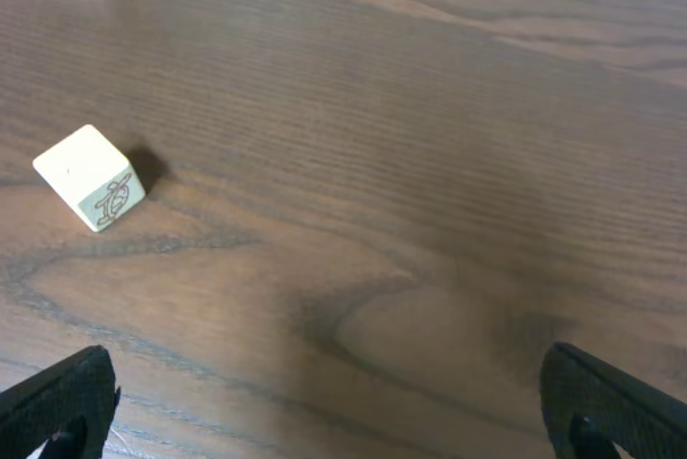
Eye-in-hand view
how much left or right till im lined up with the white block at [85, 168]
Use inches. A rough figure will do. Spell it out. four inches to the left
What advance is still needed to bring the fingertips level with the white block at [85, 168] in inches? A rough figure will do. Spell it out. four inches
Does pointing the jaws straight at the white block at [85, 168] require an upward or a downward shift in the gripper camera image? up
